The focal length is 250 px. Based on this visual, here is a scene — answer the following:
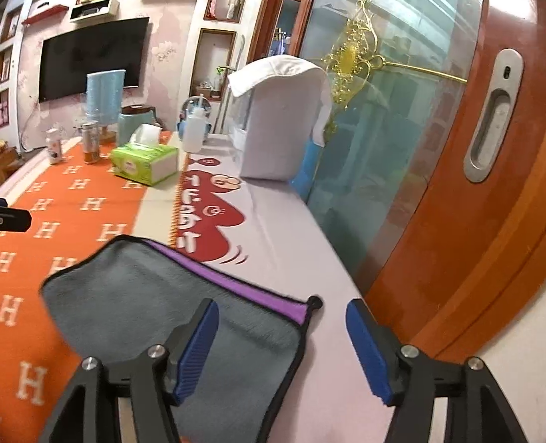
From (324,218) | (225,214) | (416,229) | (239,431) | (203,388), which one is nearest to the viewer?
(239,431)

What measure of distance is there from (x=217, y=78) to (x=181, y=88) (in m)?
0.301

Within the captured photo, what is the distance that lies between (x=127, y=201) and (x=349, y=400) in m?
0.474

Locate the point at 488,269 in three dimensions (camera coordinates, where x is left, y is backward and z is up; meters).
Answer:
(-0.196, -0.155, -0.040)

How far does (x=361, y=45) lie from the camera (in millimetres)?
370

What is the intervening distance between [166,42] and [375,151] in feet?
6.613

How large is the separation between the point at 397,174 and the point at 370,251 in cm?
14.5

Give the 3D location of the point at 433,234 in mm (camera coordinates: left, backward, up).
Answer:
(-187, -241, -13)

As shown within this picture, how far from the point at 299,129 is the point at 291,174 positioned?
0.116 m

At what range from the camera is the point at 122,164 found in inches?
18.00

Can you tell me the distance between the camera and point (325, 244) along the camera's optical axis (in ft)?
1.387

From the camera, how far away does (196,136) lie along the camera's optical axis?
0.649 m

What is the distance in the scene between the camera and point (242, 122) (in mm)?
513

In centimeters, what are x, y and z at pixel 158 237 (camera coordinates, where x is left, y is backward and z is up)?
(17.6, -34.7, -2.3)

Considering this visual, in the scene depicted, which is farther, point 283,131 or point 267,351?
point 283,131

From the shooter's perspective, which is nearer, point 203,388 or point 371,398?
point 203,388

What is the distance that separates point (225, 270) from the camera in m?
0.324

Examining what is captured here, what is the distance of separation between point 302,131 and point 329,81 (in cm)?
13.0

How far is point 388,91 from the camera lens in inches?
12.87

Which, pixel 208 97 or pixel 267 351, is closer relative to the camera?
pixel 267 351

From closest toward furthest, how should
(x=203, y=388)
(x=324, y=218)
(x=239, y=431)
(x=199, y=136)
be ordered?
(x=239, y=431), (x=203, y=388), (x=324, y=218), (x=199, y=136)

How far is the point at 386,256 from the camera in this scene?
33.9 cm

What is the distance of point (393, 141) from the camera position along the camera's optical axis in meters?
0.338
